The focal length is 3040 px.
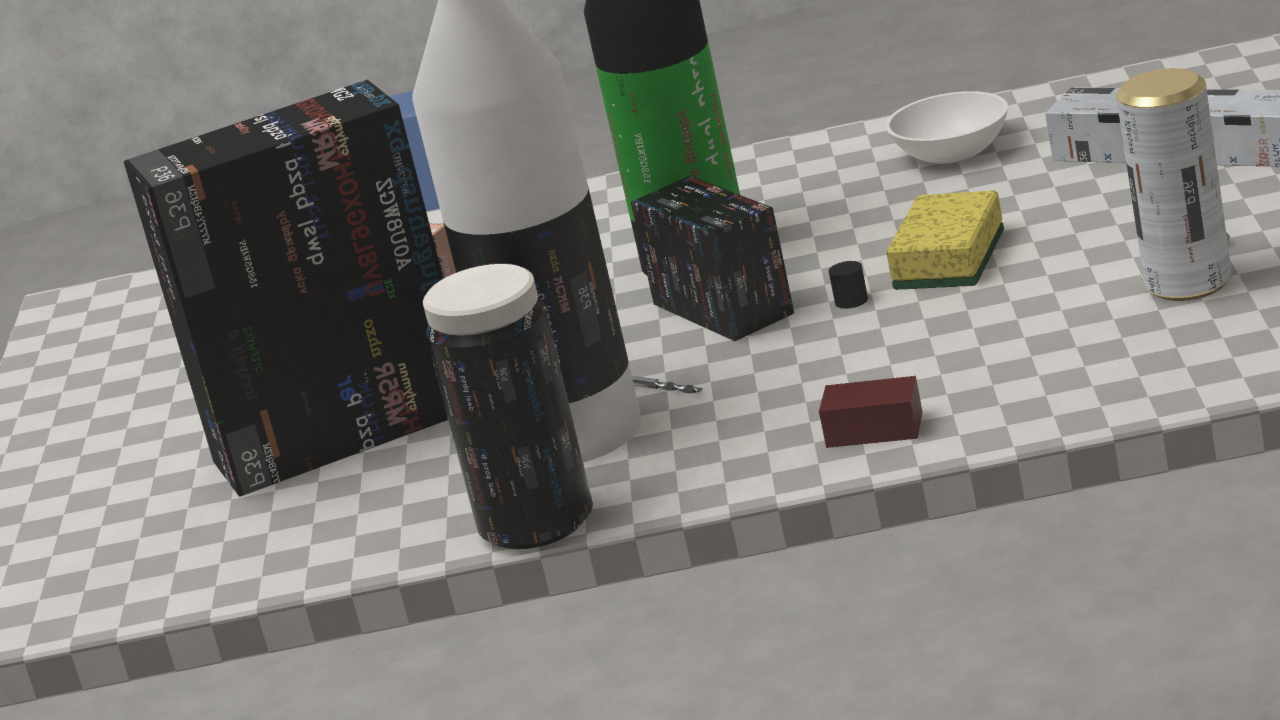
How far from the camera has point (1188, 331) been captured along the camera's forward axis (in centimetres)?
180.9

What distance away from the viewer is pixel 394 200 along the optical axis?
1.85 m

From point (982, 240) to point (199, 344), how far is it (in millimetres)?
502

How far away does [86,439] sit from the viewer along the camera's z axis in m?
2.00

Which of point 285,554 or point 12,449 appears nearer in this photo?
point 285,554

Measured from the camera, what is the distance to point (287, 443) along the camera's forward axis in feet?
6.15

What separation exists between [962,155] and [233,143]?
544mm

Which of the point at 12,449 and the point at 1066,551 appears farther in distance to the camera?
the point at 1066,551

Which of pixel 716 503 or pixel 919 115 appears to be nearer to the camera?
pixel 716 503

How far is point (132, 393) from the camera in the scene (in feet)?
6.73

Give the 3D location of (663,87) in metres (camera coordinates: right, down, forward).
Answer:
(0.015, -0.177, 1.973)

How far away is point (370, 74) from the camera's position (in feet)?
14.87

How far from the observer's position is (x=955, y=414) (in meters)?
1.77

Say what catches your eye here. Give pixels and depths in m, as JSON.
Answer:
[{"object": "sponge", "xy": [945, 240], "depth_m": 1.931}, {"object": "cap", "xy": [848, 284], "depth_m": 1.930}]

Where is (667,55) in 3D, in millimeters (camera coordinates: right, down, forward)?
(18, -197, 1965)

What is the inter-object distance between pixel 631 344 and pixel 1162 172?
364 mm

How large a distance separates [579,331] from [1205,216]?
0.38m

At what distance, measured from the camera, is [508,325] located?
1.68m
